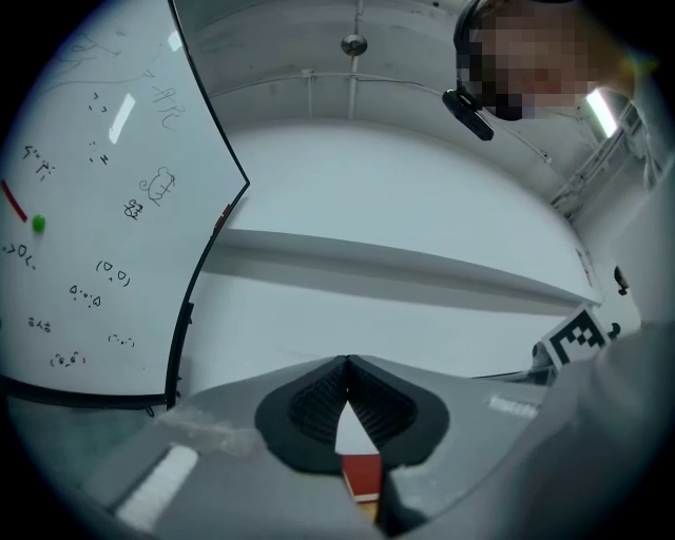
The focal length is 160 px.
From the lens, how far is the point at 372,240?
21.78 inches

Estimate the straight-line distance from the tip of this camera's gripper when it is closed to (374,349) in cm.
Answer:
50.6

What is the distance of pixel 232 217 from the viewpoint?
581 mm

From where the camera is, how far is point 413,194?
0.68 m

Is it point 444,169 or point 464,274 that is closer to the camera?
point 464,274

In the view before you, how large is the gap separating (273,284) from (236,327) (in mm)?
234

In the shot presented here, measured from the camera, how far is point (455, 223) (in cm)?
62.5

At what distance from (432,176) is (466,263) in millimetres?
586

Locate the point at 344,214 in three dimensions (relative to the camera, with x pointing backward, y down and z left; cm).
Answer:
(-60.0, -23.1, -1.2)

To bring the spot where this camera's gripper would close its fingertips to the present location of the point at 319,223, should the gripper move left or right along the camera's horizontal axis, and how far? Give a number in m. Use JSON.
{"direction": "left", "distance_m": 0.092}

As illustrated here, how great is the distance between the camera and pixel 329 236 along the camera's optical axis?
55.2 centimetres

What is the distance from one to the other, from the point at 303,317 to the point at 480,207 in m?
1.11

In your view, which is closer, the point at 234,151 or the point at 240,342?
the point at 240,342

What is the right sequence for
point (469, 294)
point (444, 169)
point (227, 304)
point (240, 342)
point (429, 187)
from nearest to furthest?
point (240, 342) → point (227, 304) → point (469, 294) → point (429, 187) → point (444, 169)

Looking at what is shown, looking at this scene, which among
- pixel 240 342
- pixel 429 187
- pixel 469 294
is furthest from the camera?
pixel 429 187

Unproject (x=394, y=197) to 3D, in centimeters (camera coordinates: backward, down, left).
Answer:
(-66.2, -34.5, -24.4)

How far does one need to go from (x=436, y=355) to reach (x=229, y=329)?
835mm

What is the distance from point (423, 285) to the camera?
0.66 metres

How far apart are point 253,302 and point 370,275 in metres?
0.50

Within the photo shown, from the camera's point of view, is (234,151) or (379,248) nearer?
(379,248)

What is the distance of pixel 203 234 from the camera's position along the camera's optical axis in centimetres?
41.8

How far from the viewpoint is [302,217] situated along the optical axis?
1.921ft

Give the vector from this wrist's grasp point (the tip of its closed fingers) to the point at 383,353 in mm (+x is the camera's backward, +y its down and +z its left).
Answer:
(-429, 245, -147)

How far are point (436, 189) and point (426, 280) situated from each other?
0.51 m

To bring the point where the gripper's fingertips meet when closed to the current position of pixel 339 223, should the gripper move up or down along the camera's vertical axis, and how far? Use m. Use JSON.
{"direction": "up", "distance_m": 0.243}

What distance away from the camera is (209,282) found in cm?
61.9

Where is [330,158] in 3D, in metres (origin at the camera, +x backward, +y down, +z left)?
(-0.789, -0.657, 0.062)
